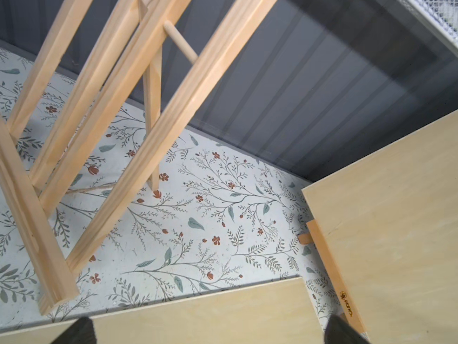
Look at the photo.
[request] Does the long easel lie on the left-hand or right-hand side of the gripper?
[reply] left
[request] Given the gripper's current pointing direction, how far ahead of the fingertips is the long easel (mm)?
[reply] 132
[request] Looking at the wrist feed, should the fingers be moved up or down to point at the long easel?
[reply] up
